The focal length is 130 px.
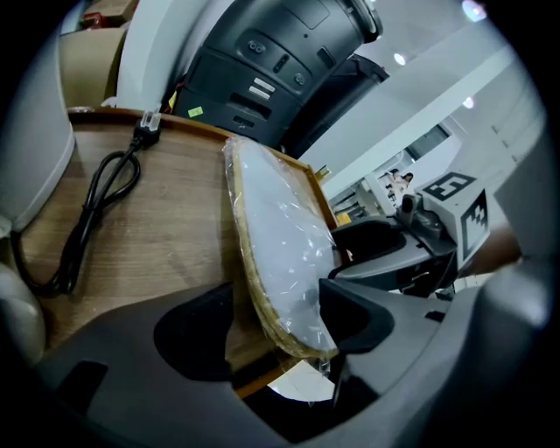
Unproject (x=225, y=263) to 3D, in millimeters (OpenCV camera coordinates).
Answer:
(-50, 40, 115)

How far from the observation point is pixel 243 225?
10.3 cm

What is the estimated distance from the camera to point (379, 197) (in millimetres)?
580

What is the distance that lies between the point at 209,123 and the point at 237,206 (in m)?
0.61

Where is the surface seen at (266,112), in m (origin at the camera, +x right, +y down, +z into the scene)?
(-0.057, -0.511, 0.518)

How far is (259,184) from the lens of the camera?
123 millimetres

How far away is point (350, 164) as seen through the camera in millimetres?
500

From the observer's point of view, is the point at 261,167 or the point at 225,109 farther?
the point at 225,109

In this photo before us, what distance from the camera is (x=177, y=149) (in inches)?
4.88

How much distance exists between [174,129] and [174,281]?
18.3 centimetres

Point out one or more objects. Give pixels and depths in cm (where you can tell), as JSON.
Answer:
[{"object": "slippers", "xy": [280, 246], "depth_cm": 10.6}, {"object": "dark machine", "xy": [280, 60]}, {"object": "black cable", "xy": [96, 210]}]

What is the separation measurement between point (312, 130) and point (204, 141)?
2.801 feet

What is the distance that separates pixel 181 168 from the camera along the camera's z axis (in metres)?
0.12

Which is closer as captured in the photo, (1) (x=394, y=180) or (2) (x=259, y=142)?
(2) (x=259, y=142)

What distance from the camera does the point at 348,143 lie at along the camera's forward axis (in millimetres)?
495

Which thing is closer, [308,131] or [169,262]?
[169,262]

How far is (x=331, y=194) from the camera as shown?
71.4 centimetres

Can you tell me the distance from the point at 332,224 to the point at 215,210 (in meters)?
0.20
